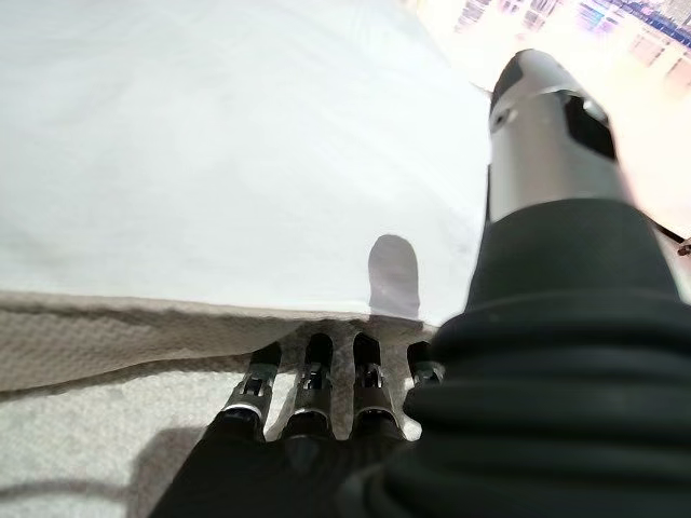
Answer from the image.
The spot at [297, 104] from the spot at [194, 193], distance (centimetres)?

About 14.9 cm, straight-line.

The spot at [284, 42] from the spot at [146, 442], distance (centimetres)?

About 36.5 cm, straight-line.

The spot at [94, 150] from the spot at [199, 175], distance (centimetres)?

About 4.8 cm, straight-line.

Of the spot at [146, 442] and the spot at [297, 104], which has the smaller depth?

The nearer one is the spot at [146, 442].

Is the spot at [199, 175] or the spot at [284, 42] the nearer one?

I'd say the spot at [199, 175].

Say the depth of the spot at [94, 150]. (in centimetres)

The depth is 16.5 cm.

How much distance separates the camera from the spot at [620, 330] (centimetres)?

Approximately 4.6 cm.

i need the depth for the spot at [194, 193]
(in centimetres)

Close to 17.0 cm.

